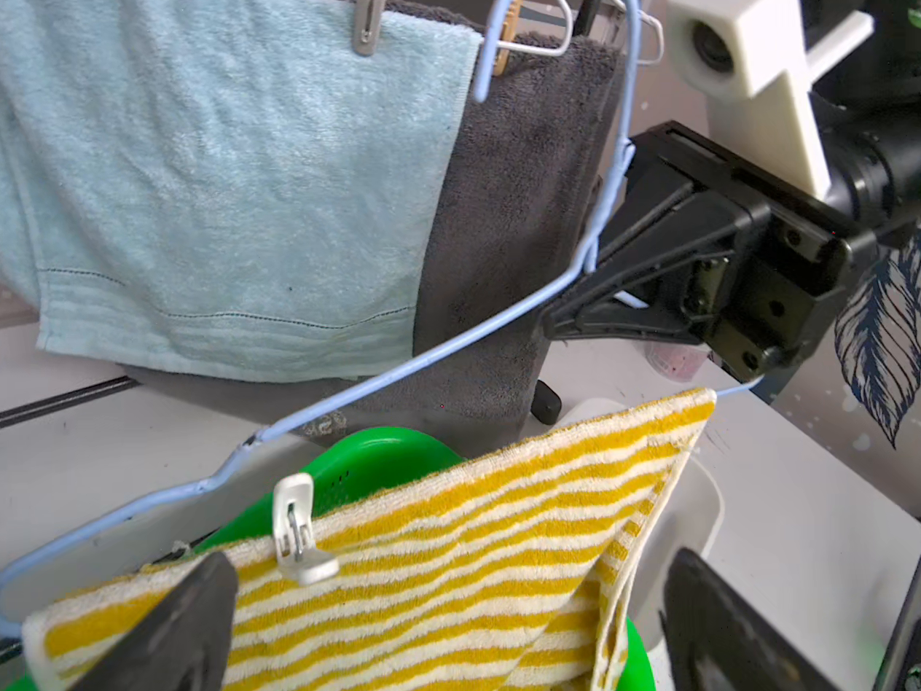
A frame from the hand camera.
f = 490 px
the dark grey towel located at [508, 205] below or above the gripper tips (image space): Above.
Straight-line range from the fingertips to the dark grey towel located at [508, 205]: 11.4 in.
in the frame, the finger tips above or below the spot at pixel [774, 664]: Above.
